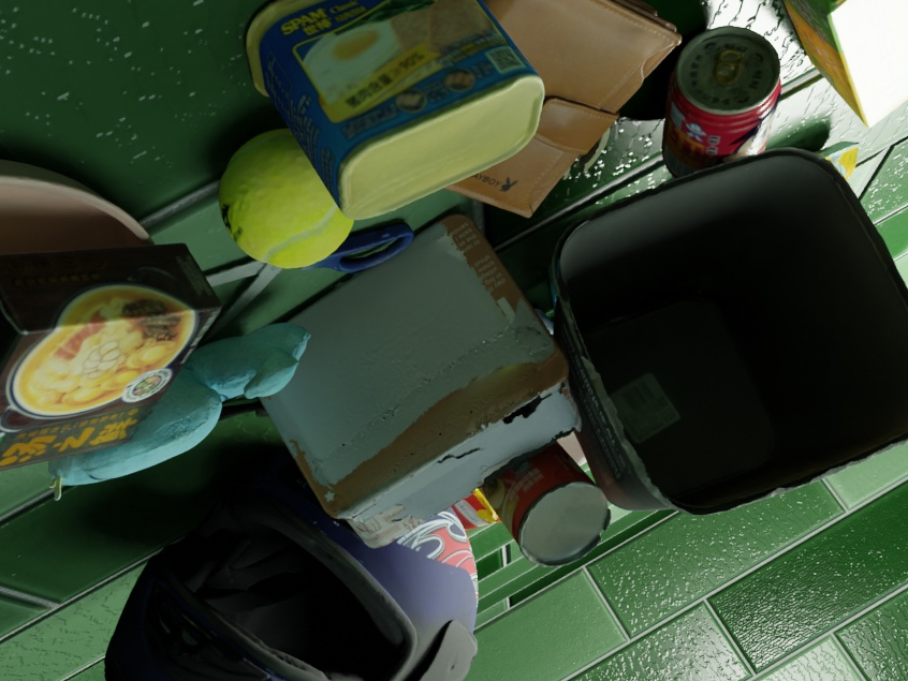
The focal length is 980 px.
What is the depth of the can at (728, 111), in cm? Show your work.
Edges: (720, 27), (720, 164)
Physical size: about 8.6 cm
Size in the image = 164 - 27 = 137 px
Distance from the camera = focal length * physical size / size in the image = 980 * 8.6 / 137 = 61.5 cm
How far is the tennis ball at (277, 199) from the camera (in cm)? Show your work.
Edges: (239, 147), (320, 261)
Physical size: about 6.6 cm
Size in the image = sqrt((320 - 239)^2 + (261 - 147)^2) = 140 px
Distance from the camera = focal length * physical size / size in the image = 980 * 6.6 / 140 = 46.2 cm
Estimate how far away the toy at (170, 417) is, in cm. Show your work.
Edges: (55, 495), (306, 329)
Physical size: about 17.4 cm
Size in the image = sqrt((306 - 55)^2 + (495 - 329)^2) = 301 px
Distance from the camera = focal length * physical size / size in the image = 980 * 17.4 / 301 = 56.7 cm
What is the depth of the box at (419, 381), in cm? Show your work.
Edges: (290, 455), (533, 307)
Physical size: about 18.6 cm
Size in the image = sqrt((533 - 290)^2 + (455 - 307)^2) = 285 px
Distance from the camera = focal length * physical size / size in the image = 980 * 18.6 / 285 = 64.0 cm
